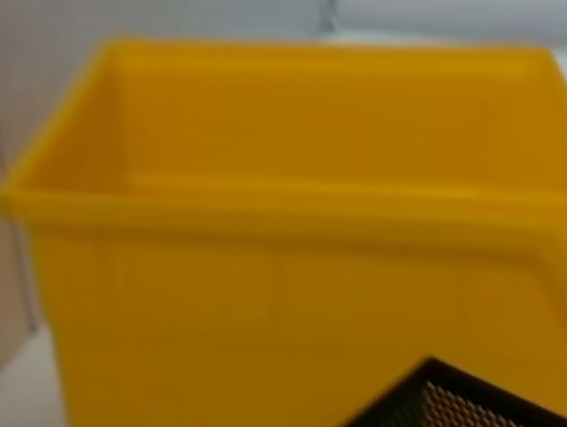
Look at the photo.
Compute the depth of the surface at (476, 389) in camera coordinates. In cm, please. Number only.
33.0
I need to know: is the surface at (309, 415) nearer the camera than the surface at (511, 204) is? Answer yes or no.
yes
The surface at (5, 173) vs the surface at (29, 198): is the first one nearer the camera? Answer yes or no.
no
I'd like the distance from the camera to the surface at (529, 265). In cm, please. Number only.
39.4
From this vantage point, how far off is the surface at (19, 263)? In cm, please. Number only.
52.8
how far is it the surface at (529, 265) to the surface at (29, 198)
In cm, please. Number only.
16.2
